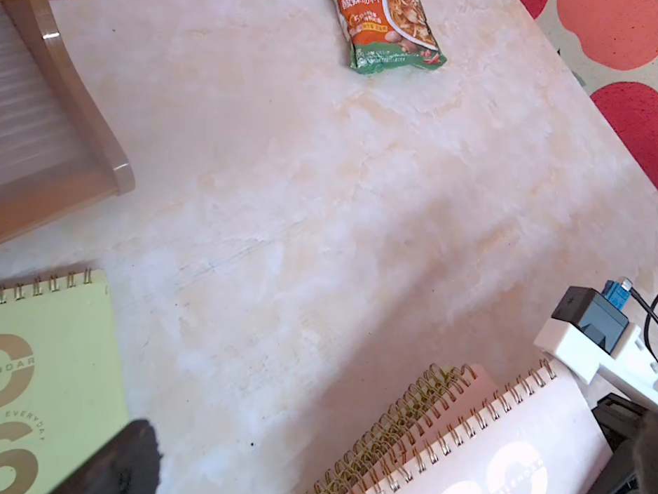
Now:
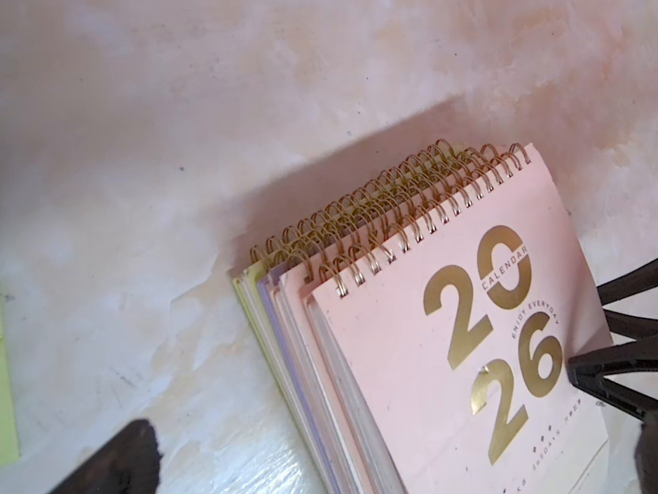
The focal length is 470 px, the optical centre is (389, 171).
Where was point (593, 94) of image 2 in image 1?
[557, 279]
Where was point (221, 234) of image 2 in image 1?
[283, 487]
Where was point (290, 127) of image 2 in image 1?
[320, 390]
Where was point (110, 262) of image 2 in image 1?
out of view
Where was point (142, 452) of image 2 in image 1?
on the gripper
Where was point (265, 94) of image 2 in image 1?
[301, 371]
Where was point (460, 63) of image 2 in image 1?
[438, 296]
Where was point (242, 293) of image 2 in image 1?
out of view
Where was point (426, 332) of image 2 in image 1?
out of view
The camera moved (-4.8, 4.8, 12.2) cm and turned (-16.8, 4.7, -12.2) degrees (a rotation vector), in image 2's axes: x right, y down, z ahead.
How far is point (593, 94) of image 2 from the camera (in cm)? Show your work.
In image 1: (557, 279)
Lens distortion: small, but non-square pixels can throw off triangulation
Depth by eye ≈ 39.2 cm
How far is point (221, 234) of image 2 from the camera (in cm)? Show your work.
In image 1: (283, 487)
Lens distortion: small, but non-square pixels can throw off triangulation
Depth by eye ≈ 20.9 cm
